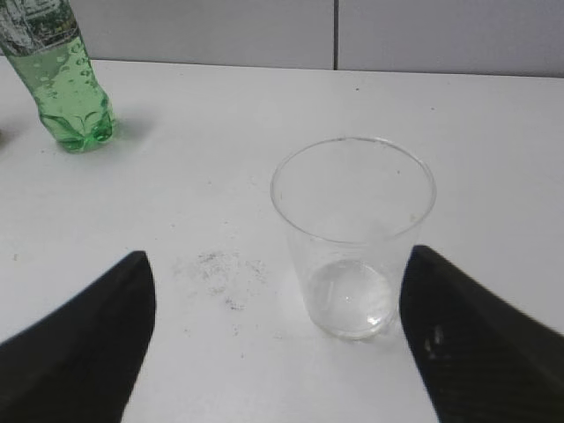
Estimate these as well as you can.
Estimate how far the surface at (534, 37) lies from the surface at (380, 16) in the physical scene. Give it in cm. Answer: Somewhere around 13.8cm.
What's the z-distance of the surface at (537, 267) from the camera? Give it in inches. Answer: 10.2in or so.
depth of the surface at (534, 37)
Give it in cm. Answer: 39.1cm, roughly.
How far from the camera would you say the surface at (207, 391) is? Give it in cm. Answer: It's about 22.3cm away.
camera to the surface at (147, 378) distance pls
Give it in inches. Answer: Close to 9.1in.
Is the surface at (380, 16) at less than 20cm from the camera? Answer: No.
